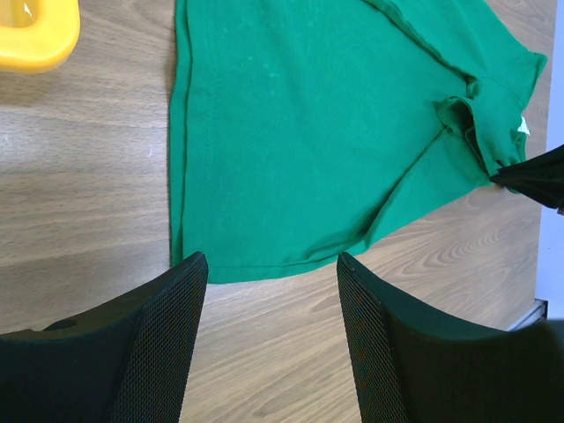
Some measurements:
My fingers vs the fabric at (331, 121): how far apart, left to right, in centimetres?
Estimate: 4.7 centimetres to the right.
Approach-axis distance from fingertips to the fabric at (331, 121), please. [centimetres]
Approximately 16.7 centimetres.
